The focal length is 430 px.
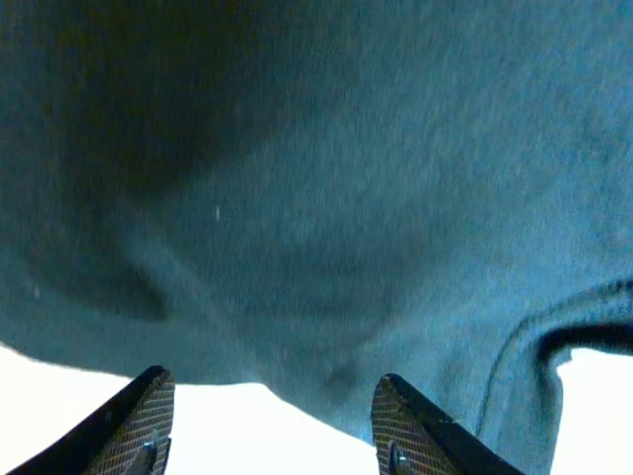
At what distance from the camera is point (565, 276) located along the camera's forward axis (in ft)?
0.566

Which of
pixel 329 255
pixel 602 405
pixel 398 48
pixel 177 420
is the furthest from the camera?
pixel 602 405

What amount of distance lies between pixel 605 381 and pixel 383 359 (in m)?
0.131

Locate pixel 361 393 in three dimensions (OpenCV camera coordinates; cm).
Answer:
(2.0, 7.1, 19.7)

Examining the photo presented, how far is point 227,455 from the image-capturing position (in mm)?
212

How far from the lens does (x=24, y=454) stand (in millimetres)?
185

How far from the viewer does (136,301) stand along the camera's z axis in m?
0.149

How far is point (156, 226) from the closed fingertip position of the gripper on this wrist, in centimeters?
6.8

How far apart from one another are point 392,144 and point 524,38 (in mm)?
43

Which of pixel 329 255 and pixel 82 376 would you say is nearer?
pixel 329 255

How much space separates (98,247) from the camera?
0.443 feet

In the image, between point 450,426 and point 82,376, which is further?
point 82,376

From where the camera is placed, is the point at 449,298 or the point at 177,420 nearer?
the point at 449,298

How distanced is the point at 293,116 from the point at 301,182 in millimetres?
20

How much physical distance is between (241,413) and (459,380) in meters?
0.101

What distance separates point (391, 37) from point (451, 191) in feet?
0.176

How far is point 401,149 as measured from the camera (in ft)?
0.430

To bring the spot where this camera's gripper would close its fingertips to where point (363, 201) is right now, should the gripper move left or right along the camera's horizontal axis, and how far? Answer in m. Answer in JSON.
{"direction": "right", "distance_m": 0.024}

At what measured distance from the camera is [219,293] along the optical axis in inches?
5.94

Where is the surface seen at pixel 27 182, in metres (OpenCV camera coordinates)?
(-0.087, -0.017, 0.121)

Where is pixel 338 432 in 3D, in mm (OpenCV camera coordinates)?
(10, 96, 212)

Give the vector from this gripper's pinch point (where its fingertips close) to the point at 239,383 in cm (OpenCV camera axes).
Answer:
(-2.4, 2.9, 8.9)

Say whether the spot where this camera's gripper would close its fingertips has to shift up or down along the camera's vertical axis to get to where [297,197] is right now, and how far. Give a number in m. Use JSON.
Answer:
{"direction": "up", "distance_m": 0.046}

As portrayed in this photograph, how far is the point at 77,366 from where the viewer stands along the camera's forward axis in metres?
0.164

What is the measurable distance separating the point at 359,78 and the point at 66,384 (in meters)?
0.165

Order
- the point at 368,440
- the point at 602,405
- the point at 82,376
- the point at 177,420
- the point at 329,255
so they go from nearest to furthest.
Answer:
the point at 329,255 < the point at 82,376 < the point at 177,420 < the point at 368,440 < the point at 602,405

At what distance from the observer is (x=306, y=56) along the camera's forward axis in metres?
0.112
